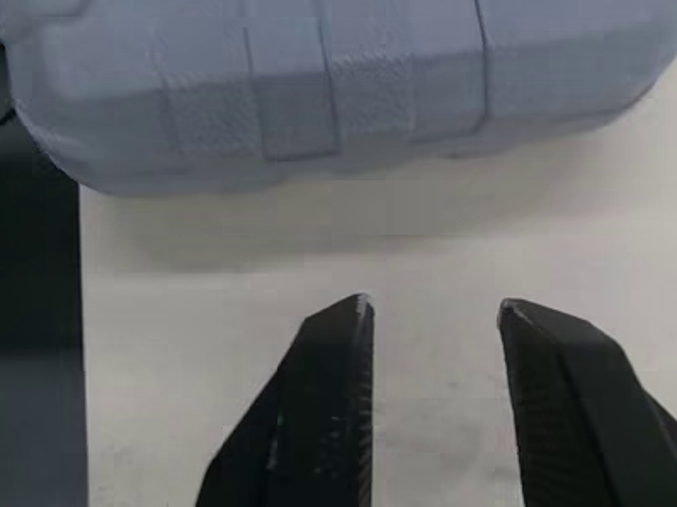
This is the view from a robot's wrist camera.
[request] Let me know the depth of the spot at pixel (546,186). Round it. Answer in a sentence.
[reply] Seen from the camera, the spot at pixel (546,186) lies at a depth of 14 cm.
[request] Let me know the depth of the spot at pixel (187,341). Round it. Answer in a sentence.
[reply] Seen from the camera, the spot at pixel (187,341) lies at a depth of 14 cm.
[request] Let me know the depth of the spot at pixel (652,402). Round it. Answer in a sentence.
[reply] Seen from the camera, the spot at pixel (652,402) lies at a depth of 7 cm.
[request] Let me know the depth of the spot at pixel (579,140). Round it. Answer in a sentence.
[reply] Seen from the camera, the spot at pixel (579,140) lies at a depth of 14 cm.
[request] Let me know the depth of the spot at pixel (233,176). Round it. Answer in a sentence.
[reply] Seen from the camera, the spot at pixel (233,176) lies at a depth of 13 cm.
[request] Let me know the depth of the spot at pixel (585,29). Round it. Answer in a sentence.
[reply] Seen from the camera, the spot at pixel (585,29) lies at a depth of 11 cm.
